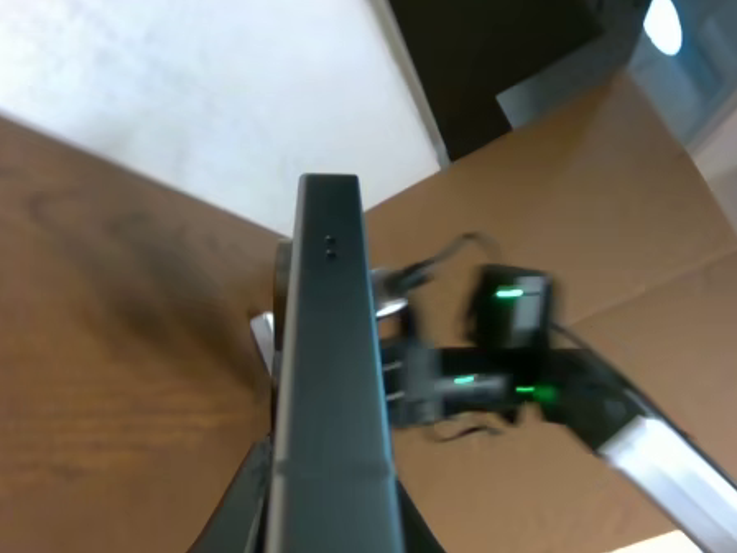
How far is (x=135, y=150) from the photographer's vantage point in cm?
64.7

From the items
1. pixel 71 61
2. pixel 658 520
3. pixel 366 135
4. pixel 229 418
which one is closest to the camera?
pixel 71 61

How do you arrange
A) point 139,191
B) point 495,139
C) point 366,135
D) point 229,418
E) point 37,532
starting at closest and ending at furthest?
point 37,532, point 229,418, point 139,191, point 366,135, point 495,139

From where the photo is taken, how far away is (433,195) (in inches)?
46.73

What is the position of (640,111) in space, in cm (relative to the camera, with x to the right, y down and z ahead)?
(53.5, -32.6, 108.4)

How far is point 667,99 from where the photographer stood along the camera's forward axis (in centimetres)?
324.1

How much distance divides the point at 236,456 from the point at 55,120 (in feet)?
1.37

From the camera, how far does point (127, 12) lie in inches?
18.22

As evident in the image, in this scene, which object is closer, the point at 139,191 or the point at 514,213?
the point at 139,191

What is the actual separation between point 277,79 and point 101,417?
429 millimetres

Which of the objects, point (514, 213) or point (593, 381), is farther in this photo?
point (514, 213)

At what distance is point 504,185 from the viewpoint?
1.15 meters

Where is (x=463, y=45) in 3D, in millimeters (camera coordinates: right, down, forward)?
(155, -380, 888)

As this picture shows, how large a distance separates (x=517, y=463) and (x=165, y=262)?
2.636 ft

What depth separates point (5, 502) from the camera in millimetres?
334

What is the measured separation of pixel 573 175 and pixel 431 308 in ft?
1.29

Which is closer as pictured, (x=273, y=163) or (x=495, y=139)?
(x=273, y=163)

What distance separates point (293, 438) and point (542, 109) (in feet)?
3.94

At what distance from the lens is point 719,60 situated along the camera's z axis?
314.7 centimetres

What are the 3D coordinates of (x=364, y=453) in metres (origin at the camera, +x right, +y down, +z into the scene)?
(-0.001, 0.024, 0.071)

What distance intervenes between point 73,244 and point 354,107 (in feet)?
1.45

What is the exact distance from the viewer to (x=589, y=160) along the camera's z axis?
1101 mm

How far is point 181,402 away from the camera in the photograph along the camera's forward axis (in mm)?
560
